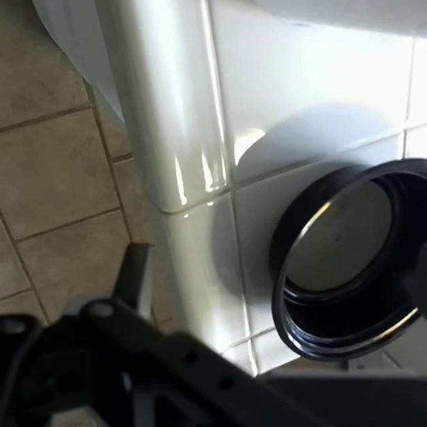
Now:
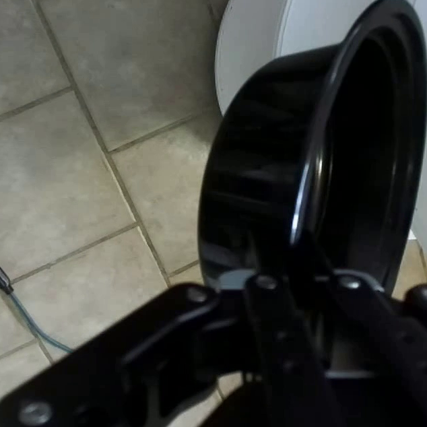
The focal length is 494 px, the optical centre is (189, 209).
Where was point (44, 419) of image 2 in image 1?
on the gripper
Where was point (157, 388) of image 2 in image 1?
on the gripper
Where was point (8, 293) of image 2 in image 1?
out of view
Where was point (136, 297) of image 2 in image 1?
out of view
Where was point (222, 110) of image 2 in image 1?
out of view
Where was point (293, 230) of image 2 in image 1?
moved
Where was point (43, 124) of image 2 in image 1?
out of view
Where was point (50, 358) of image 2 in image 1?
out of view
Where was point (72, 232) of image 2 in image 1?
out of view
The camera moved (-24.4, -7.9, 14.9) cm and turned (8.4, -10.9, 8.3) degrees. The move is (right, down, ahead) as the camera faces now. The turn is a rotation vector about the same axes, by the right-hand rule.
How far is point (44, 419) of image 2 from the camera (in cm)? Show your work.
Match in image 1: it moves with the camera, so can't triangulate
Depth by eye ≈ 8.2 cm
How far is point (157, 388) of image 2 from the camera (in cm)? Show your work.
Match in image 1: it moves with the camera, so can't triangulate
Depth by eye ≈ 11.1 cm
